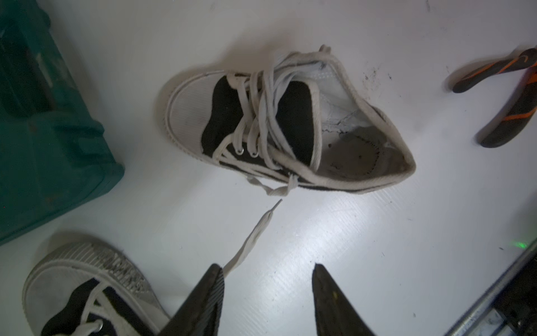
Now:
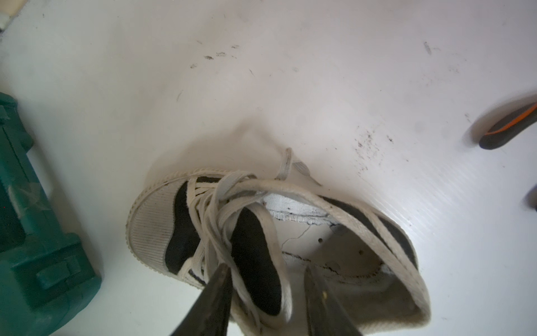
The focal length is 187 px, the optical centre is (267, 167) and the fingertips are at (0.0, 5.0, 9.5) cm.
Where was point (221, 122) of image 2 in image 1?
[252, 36]
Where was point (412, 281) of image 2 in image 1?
[404, 150]
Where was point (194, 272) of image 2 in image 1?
[234, 145]
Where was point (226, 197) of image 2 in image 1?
[280, 66]
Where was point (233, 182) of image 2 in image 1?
[285, 56]
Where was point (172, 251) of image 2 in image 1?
[208, 133]
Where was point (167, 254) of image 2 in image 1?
[203, 136]
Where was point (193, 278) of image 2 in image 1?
[230, 153]
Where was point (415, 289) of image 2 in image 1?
[406, 155]
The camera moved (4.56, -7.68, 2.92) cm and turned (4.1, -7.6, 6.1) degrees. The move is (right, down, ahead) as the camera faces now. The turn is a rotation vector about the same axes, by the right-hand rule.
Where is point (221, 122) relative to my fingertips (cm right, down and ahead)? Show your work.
Same point in image 1: (252, 36)
Lens distortion: small, but non-square pixels can throw off triangulation
Depth ≈ 19.5 cm
Right of the camera ≈ -4.8 cm
Down from the camera ≈ -4.4 cm
From the fingertips = (right, down, depth) - fingertips = (-4.8, -4.4, 19.5) - (0.0, 5.0, 9.5) = (-4.8, -9.4, 10.0) cm
Between the fingers? no
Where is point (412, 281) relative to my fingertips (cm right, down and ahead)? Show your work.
Same point in image 1: (404, 150)
Lens distortion: small
Without the rotation = (404, 150) rotated by (-4.1, 7.6, -6.1) degrees = (443, 145)
Parallax in y = 145 - 281 = -136 px
Pixels from centre = 145 - 167 = -22 px
Depth = (focal length * move down - pixels from centre * move ahead) / parallax = (187 * (-7.68) - (-22) * 2.92) / (-136) = (-1436.16 - (-64.24)) / (-136) = -1371.92 / (-136) = 10.1 cm
Right of the camera ≈ 7.8 cm
Down from the camera ≈ 5.8 cm
From the fingertips = (right, down, depth) - fingertips = (7.8, 5.8, 10.1) - (0.0, 5.0, 9.5) = (7.8, 0.8, 0.6) cm
Between the fingers? no
